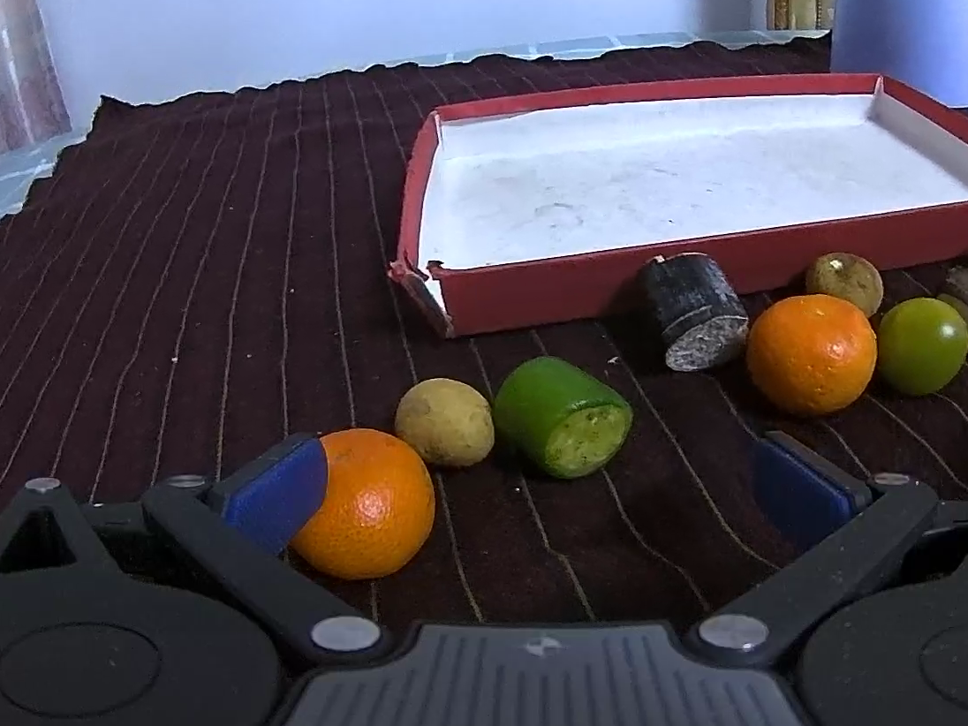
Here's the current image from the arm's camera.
farther from camera: the green fruit seen at [923, 336] or the red-rimmed tray?
Answer: Looks like the red-rimmed tray.
i need the depth for the dark striped cloth
A rough figure will do.
Answer: Maybe 29 centimetres.
Width of the yellowish fruit seen at [442, 416] please. A rough figure will do.
Answer: Close to 3 centimetres.
